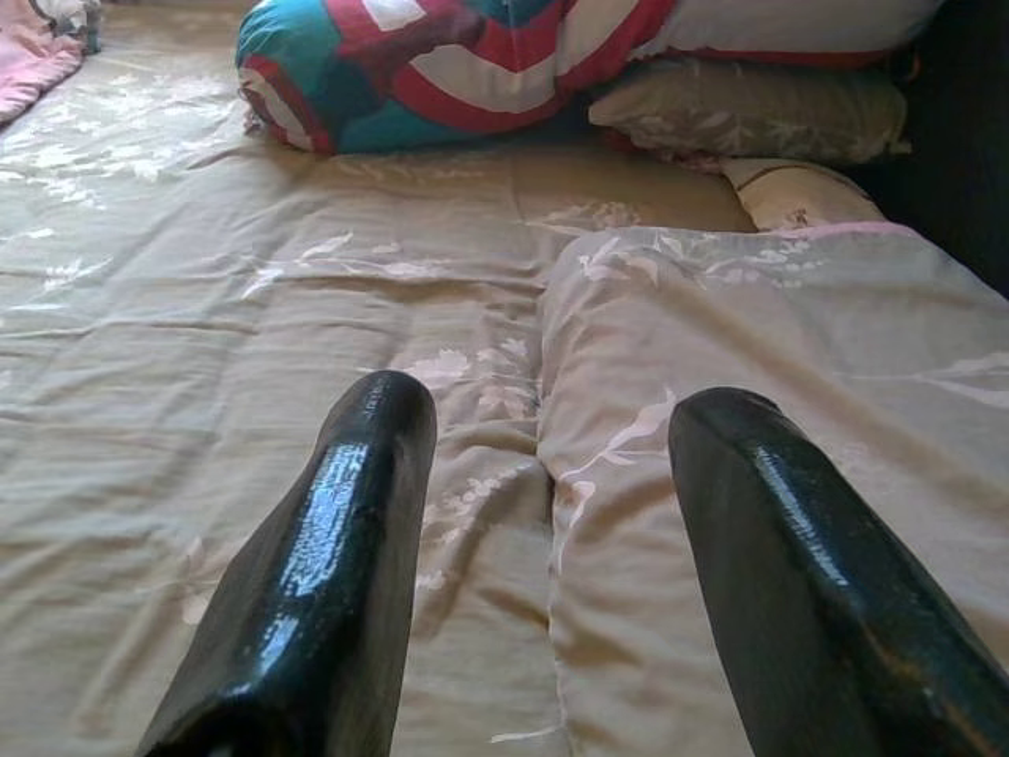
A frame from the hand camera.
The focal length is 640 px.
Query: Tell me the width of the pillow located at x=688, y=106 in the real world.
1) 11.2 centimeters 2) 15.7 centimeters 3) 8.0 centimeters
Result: 1
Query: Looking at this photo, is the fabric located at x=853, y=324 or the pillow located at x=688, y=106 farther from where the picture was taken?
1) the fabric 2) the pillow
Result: 2
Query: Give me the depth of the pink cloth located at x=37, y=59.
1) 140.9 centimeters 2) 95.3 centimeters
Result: 2
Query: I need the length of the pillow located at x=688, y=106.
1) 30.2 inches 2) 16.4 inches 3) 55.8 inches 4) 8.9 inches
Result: 2
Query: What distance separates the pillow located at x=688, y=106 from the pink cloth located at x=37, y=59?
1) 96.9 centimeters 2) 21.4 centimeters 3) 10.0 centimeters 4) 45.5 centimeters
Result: 1
